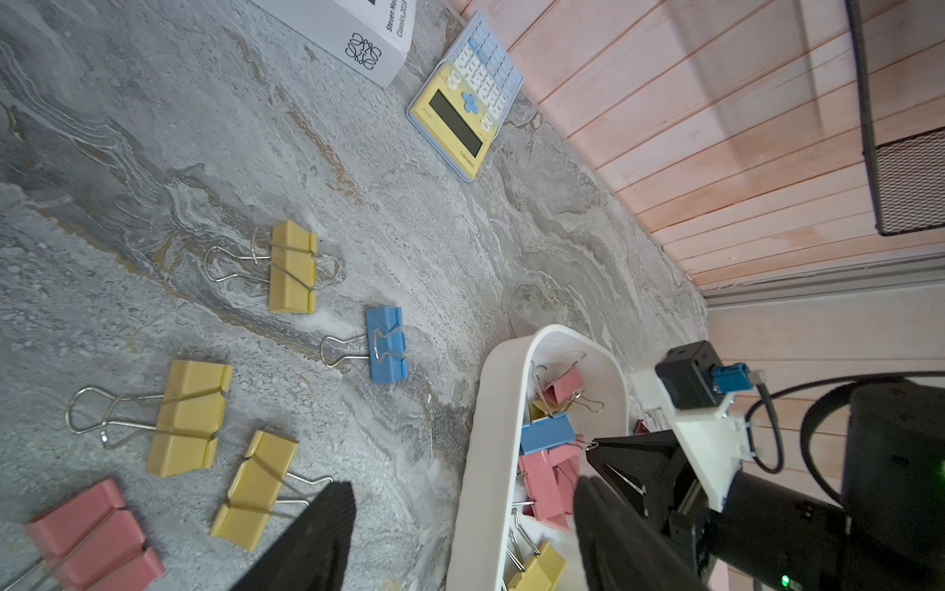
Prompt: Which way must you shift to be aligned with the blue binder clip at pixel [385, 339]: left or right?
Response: left

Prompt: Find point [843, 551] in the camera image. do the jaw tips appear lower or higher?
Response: higher

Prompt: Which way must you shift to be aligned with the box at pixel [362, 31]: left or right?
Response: left

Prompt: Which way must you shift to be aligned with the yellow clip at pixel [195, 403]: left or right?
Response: left

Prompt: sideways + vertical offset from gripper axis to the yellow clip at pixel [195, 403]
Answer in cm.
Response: left 13.4 centimetres, then down 2.8 centimetres

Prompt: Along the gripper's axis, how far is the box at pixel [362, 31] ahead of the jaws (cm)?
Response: approx. 21.9 centimetres

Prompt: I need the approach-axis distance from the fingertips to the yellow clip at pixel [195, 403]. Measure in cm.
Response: approx. 6.4 centimetres

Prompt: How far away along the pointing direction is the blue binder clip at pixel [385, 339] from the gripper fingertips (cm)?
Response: approx. 12.9 centimetres

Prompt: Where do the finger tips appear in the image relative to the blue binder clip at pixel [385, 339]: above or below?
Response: below

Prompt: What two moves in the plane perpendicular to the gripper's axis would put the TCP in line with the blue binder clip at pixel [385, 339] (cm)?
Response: left 5.4 centimetres, then down 3.6 centimetres

